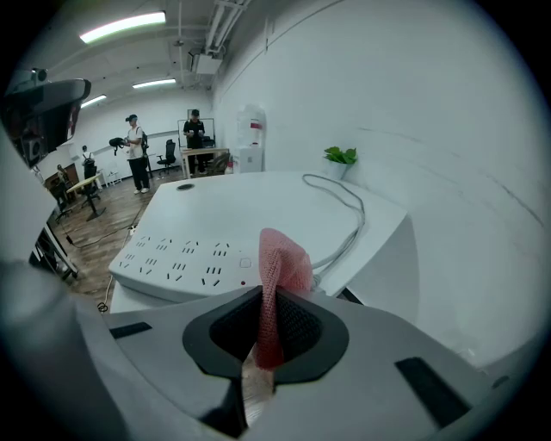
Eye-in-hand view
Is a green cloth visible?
No.
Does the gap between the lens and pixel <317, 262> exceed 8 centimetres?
Yes.
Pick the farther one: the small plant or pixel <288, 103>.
pixel <288, 103>
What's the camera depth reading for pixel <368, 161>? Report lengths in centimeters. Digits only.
56.9
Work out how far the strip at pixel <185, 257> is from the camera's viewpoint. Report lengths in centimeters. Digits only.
13.9
